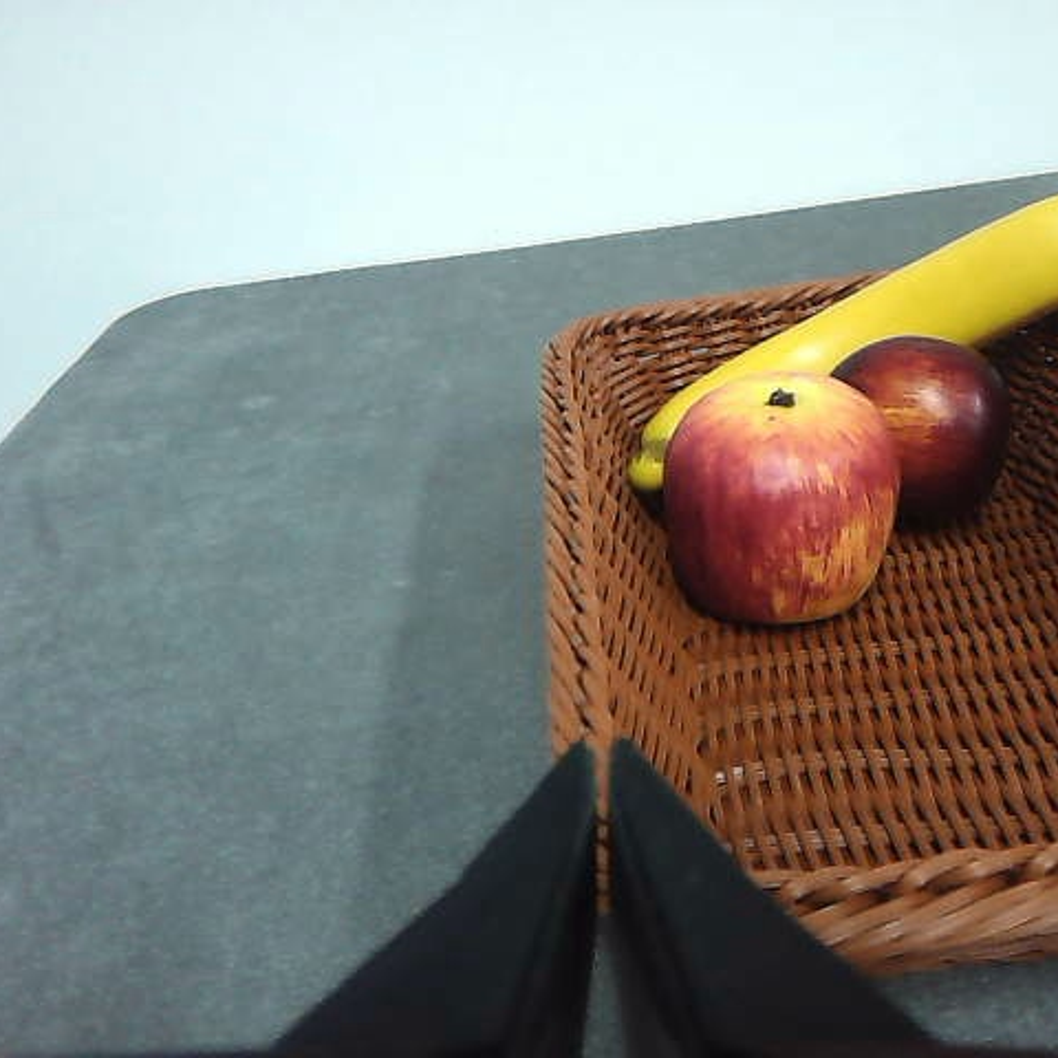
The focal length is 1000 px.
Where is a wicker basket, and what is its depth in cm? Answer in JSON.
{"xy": [942, 728], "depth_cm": 26.6}
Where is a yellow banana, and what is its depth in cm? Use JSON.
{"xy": [942, 296], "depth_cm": 34.7}
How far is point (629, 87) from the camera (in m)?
0.64
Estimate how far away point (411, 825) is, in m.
0.27
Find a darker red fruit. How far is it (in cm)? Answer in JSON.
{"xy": [942, 419], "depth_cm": 31.2}
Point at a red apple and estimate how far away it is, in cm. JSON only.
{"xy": [781, 497], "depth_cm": 27.0}
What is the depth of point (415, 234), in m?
0.68
